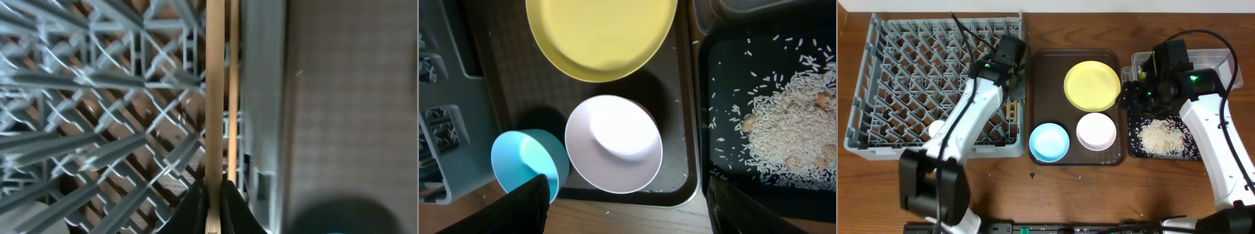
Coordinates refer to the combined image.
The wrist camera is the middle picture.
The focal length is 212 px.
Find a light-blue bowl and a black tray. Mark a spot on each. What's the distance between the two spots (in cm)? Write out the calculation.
Light-blue bowl: at (524, 159), depth ≈ 35.2 cm
Black tray: at (724, 97), depth ≈ 23.3 cm
Gap in the image plane ≈ 29.4 cm
Depth gap = 35.2 - 23.3 = 11.9 cm
Distance = √(gap in the image plane² + depth gap²) = √(29.4² + 11.9²) = 31.7 cm
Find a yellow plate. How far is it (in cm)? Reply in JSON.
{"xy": [602, 33], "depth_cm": 25.7}
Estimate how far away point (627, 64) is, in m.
0.25
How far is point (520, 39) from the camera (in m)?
0.30
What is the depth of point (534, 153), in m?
0.34
